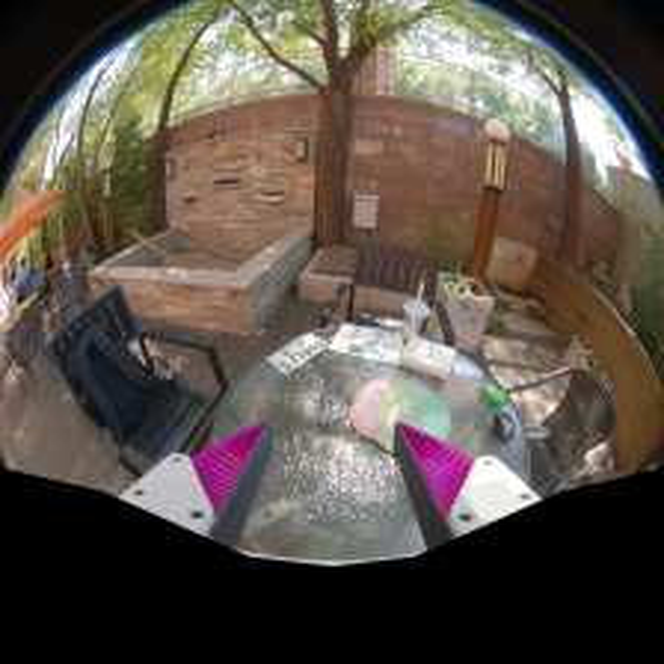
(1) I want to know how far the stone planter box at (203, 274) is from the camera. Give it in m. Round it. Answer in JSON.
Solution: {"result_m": 1.9}
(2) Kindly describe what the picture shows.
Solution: The picture shows a shaded outdoor patio enclosed by a wall, with trees, seating and a table bearing assorted items, viewed from behind a pair of magenta and white gripper fingers.
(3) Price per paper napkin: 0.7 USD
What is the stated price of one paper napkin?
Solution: 0.7 USD
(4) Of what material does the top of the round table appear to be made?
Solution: The top of the round table appears to be made of textured glass.
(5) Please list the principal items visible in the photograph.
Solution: Visible items include a round table, several chairs, a black backpack, a drinking cup with a straw, printed sheets, a green object, planters, trees and lamps.
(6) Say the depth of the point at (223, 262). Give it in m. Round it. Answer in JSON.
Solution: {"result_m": 3.4}
